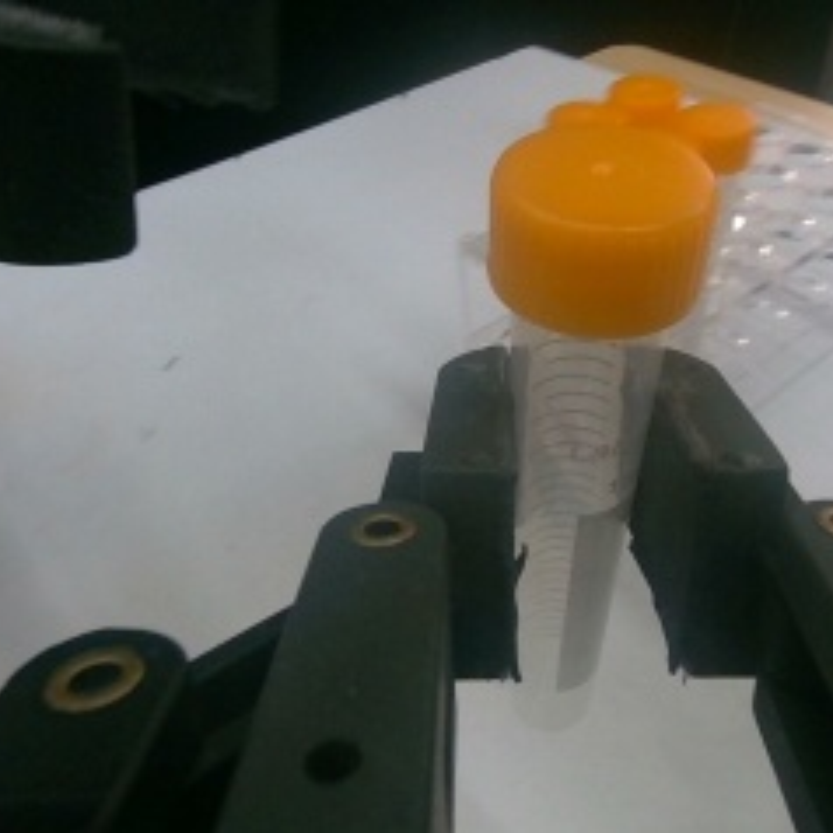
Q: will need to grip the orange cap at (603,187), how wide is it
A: Somewhere near 18 mm.
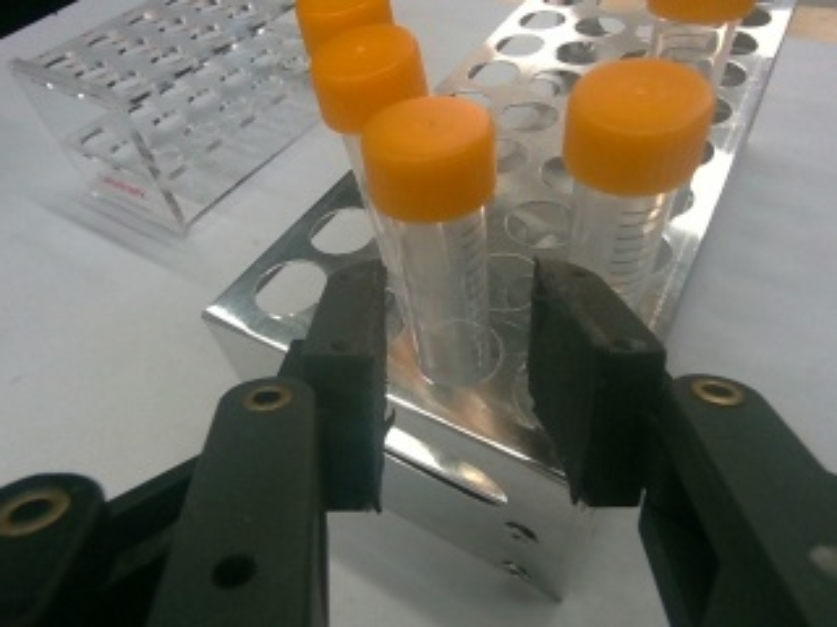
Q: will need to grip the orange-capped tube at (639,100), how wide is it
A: Somewhere near 19 mm.
